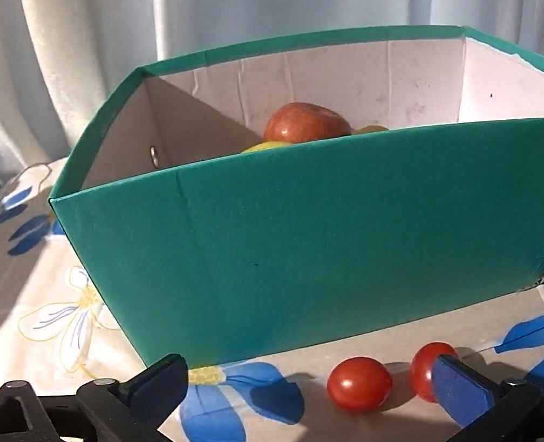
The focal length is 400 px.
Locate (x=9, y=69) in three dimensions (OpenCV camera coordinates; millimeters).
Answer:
(-323, -192, 393)

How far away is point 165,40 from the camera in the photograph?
388mm

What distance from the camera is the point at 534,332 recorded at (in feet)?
0.57

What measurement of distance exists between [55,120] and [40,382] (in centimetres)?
34.7

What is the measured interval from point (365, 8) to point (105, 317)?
1.423ft

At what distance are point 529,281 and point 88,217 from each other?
220 mm

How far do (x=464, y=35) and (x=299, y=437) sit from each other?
33.6 cm

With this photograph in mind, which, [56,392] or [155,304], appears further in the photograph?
[56,392]

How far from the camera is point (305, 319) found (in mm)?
179

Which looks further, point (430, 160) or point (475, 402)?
point (430, 160)

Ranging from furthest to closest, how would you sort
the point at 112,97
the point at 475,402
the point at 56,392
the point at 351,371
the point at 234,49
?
the point at 234,49
the point at 112,97
the point at 56,392
the point at 351,371
the point at 475,402

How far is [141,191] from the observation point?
131 millimetres

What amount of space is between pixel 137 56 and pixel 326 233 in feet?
1.17

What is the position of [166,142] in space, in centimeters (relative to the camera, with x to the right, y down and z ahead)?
(-9.0, -6.7, 33.1)

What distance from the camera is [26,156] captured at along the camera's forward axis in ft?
1.43

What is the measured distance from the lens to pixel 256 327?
0.18 metres

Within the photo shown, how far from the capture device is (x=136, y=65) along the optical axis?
1.337 feet

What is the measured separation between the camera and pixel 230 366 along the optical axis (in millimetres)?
190

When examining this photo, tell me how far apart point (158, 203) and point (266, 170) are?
3.8 centimetres

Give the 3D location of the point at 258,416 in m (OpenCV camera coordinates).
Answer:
(-0.007, 0.087, 0.166)

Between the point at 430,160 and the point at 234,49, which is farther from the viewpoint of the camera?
the point at 234,49

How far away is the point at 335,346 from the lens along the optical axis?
0.626 ft

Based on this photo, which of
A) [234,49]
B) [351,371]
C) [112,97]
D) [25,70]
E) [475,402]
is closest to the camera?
[475,402]
